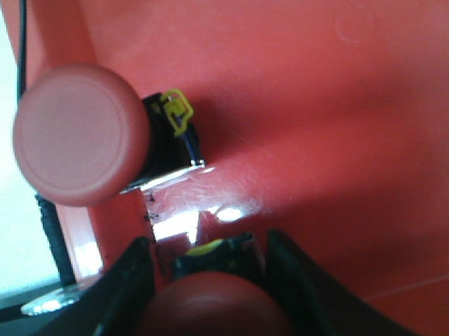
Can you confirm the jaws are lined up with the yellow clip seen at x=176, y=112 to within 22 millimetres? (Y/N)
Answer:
N.
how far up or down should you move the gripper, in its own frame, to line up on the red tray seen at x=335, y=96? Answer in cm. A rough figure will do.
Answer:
The gripper's vertical error to the red tray seen at x=335, y=96, expressed in its own frame, is 4 centimetres up.
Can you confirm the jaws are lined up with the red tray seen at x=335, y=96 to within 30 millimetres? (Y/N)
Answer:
N.
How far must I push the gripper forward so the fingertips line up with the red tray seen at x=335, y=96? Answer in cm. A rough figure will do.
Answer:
About 7 centimetres, forward only.
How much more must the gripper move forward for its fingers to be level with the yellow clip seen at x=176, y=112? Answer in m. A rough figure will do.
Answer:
Still 0.04 metres.
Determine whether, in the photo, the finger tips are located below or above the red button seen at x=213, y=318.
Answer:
In the photo, the finger tips are above the red button seen at x=213, y=318.
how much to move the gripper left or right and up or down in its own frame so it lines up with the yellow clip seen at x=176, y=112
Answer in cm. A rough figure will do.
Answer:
To center the yellow clip seen at x=176, y=112 on the tool axis, the gripper moves 1 centimetre to the left and 4 centimetres up.
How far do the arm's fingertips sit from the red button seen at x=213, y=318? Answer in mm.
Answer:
Around 26 millimetres to the red button seen at x=213, y=318.
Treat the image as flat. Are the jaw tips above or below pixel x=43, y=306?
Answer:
The jaw tips appear above pixel x=43, y=306 in the image.
